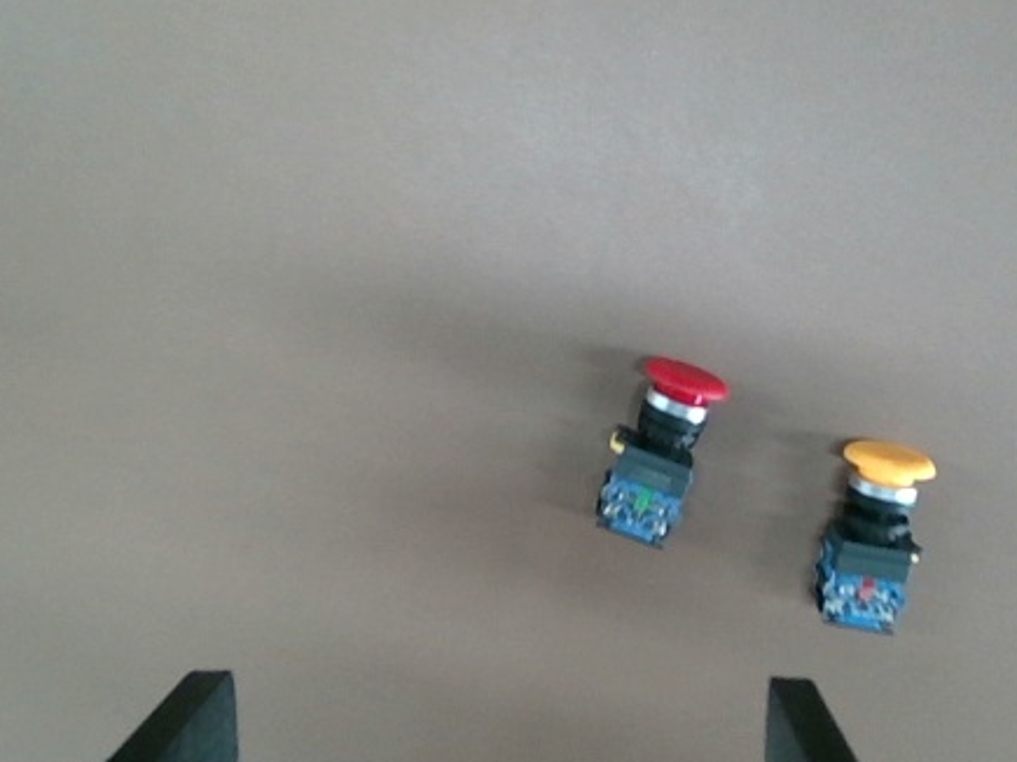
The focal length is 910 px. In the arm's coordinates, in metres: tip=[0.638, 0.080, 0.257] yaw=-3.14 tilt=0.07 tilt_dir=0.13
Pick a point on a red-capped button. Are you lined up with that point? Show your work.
Red-capped button: pixel (681, 379)
Where the gripper would land: (579, 429)
Error right in the image ≈ 0.045 m
Error up in the image ≈ 0.027 m
Image right, in the arm's axes = (cos(yaw), sin(yaw)) = (cos(-3.14), sin(-3.14)) = (-1.000, -0.002)
Image up, in the arm's axes = (-sin(yaw), cos(yaw)) = (0.002, -1.000)
Move = error right × image right + error up × image up = 0.045 × (-1.000, -0.002) + 0.027 × (0.002, -1.000) = (-0.045, -0.027) m
Goal = tip + move = (0.638, 0.080) + (-0.045, -0.027) = (0.593, 0.053) m
Length of the move = √((-0.045)² + (-0.027)²) = 0.052 m
Lined up (within 0.02 m)? 0.052 ≥ 0.02, so no
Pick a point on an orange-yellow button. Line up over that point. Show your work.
Orange-yellow button: pixel (882, 461)
Where the gripper would land: (579, 429)
Error right in the image ≈ 0.131 m
Error up in the image ≈ -0.008 m
Image right, in the arm's axes = (cos(yaw), sin(yaw)) = (cos(-3.14), sin(-3.14)) = (-1.000, -0.002)
Image up, in the arm's axes = (-sin(yaw), cos(yaw)) = (0.002, -1.000)
Move = error right × image right + error up × image up = 0.131 × (-1.000, -0.002) + (-0.008) × (0.002, -1.000) = (-0.131, 0.008) m
Goal = tip + move = (0.638, 0.080) + (-0.131, 0.008) = (0.507, 0.088) m
Length of the move = √((-0.131)² + 0.008²) = 0.131 m
Lined up already (within 0.02 m)? 0.131 ≥ 0.02, so no
